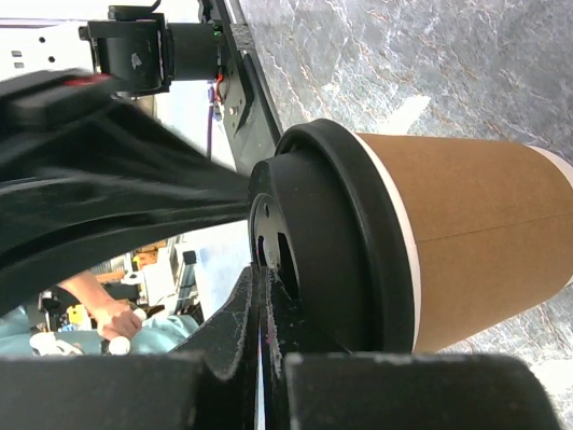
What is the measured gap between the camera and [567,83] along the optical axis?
0.499 ft

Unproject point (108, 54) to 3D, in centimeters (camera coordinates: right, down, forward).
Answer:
(-17.7, -15.9, 40.9)

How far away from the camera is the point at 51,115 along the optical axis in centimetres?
14.0

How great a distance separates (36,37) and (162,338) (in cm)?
81.7

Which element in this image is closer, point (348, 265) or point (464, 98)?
point (348, 265)

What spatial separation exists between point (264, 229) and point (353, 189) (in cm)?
4.4

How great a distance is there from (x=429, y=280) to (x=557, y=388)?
11.1cm

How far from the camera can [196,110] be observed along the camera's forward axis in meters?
0.682

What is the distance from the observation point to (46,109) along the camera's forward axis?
0.138 metres

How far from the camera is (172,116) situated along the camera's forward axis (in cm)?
89.4

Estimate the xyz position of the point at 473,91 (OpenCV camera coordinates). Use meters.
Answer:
(0.082, -0.054, 0.188)

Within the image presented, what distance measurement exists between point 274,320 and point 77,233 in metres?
0.086

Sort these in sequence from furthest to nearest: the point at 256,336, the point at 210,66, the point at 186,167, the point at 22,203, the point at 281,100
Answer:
the point at 210,66 → the point at 281,100 → the point at 186,167 → the point at 22,203 → the point at 256,336

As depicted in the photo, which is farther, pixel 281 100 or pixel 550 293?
pixel 281 100

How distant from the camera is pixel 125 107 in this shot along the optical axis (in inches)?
7.03

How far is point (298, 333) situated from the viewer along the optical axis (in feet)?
0.292

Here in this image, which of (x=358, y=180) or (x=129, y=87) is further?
(x=129, y=87)

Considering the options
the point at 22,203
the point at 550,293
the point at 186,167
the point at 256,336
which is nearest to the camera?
the point at 256,336

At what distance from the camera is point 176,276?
1.008 meters

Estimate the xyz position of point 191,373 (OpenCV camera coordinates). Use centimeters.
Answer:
(-0.8, 1.3, 3.3)

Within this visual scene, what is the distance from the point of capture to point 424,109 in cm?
21.7

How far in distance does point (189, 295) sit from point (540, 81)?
98.0cm

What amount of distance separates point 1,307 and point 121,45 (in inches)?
13.80
